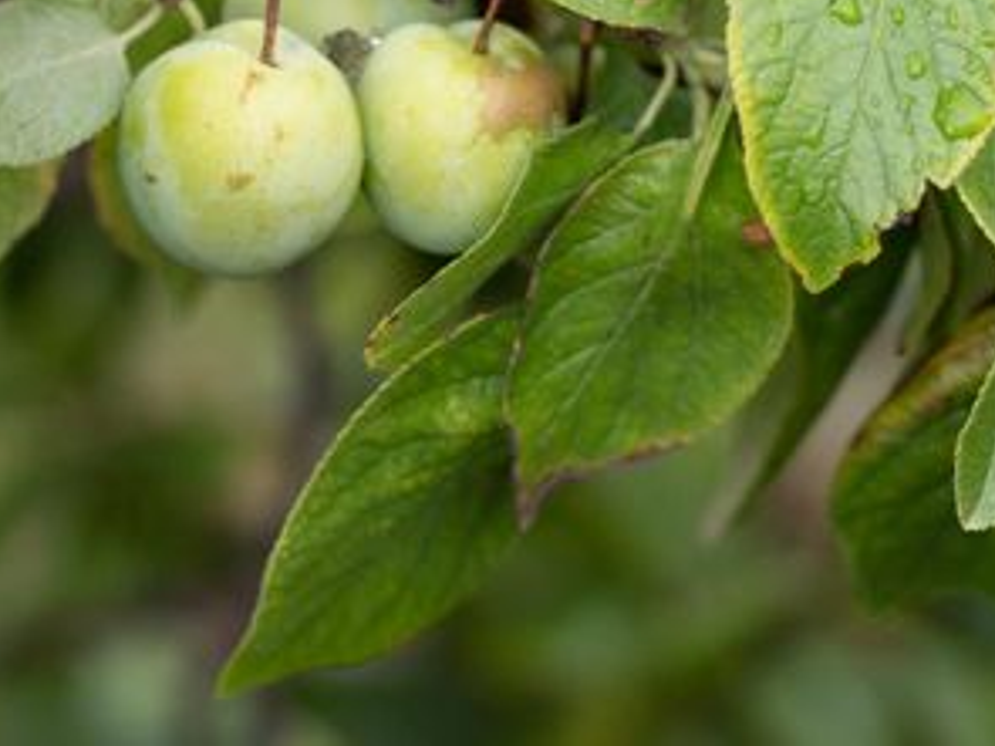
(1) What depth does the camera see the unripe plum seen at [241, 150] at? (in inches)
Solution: 19.6 in
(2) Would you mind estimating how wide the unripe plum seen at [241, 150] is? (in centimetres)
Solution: 3.0 cm
